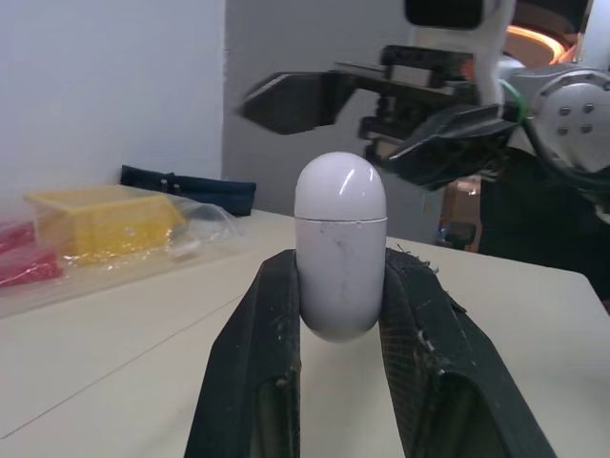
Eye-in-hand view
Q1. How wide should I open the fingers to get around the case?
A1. 2.0 cm.

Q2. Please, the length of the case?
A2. 4.3 cm.

